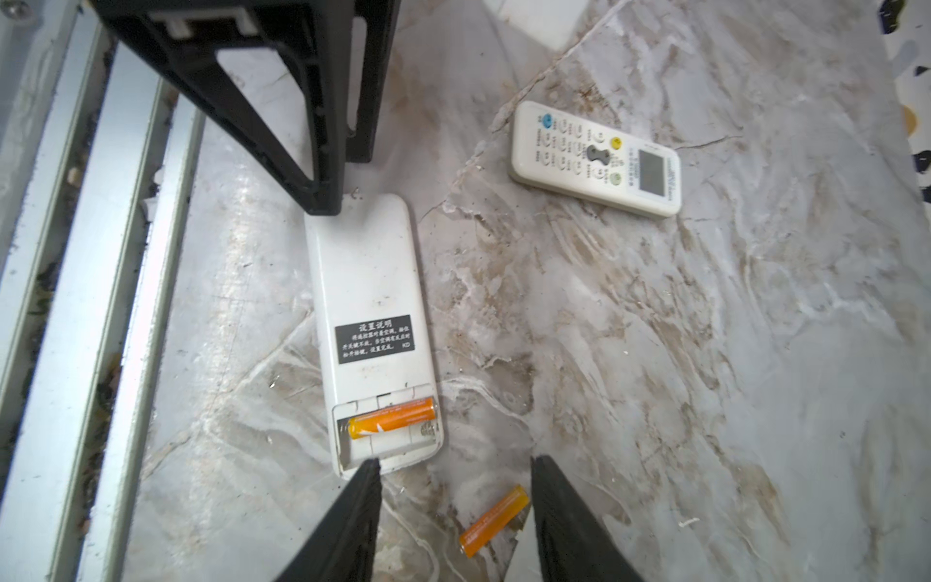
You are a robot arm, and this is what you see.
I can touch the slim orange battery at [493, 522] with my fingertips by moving 21 millimeters right, 93 millimeters down and 40 millimeters forward.
